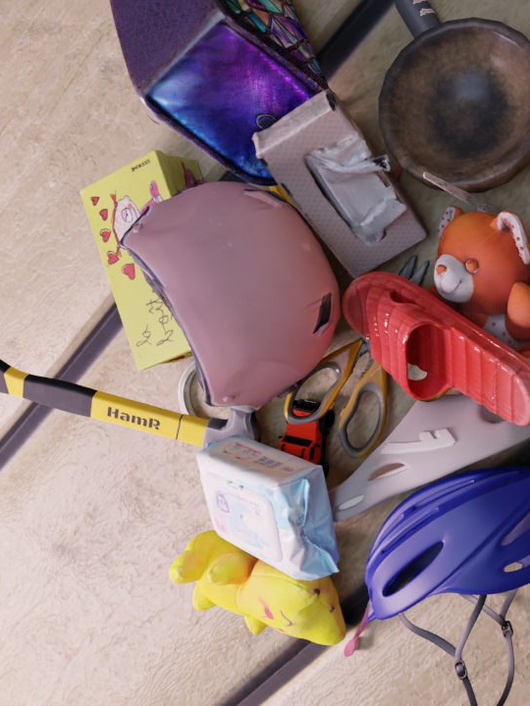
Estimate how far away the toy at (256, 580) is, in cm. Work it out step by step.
Edges: (173, 561), (346, 630)
True size across the view: about 20.7 cm
Size in the image = sqrt((346 - 173)^2 + (630 - 561)^2) = 186 px
Focal length: about 900 px
Distance from the camera = focal length * true size / size in the image = 900 * 20.7 / 186 = 100.2 cm
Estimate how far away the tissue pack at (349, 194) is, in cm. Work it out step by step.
Edges: (288, 113), (398, 255)
True size across the view: about 17.3 cm
Size in the image = sqrt((398 - 288)^2 + (255 - 113)^2) = 180 px
Distance from the camera = focal length * true size / size in the image = 900 * 17.3 / 180 = 86.5 cm
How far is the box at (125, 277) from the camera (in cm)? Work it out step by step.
Edges: (127, 165), (189, 355)
True size across the view: about 22.7 cm
Size in the image = sqrt((189 - 127)^2 + (355 - 165)^2) = 200 px
Distance from the camera = focal length * true size / size in the image = 900 * 22.7 / 200 = 102.2 cm
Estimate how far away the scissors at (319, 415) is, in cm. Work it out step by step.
Edges: (424, 276), (279, 438)
True size across the view: about 22.7 cm
Size in the image = sqrt((424 - 279)^2 + (438 - 276)^2) = 217 px
Distance from the camera = focal length * true size / size in the image = 900 * 22.7 / 217 = 94.1 cm
